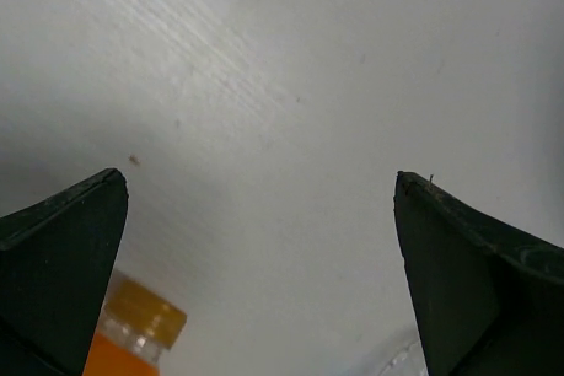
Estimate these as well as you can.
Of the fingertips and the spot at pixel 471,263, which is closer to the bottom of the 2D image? the spot at pixel 471,263
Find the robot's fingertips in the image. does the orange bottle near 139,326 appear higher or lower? lower
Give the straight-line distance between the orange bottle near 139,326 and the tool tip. approximately 0.149 m
